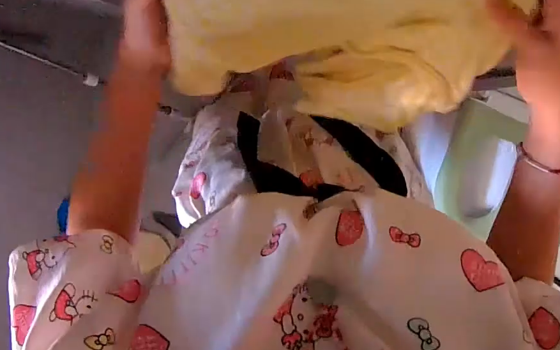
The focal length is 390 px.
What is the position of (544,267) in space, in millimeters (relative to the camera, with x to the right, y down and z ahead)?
(240, 94, 296)

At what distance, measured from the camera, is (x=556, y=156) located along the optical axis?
0.800ft

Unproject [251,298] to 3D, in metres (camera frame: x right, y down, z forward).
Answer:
(-0.019, 0.074, 0.225)

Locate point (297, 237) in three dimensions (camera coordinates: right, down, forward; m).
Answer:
(0.010, 0.041, 0.251)

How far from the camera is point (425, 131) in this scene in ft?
3.77

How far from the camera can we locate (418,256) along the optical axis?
236 mm

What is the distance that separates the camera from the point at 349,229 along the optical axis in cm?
28.2

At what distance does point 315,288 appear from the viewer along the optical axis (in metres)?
0.25

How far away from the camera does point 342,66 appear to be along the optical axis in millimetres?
408

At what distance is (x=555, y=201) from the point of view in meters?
0.27

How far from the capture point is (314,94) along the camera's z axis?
0.45 metres

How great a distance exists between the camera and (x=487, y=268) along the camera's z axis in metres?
0.23
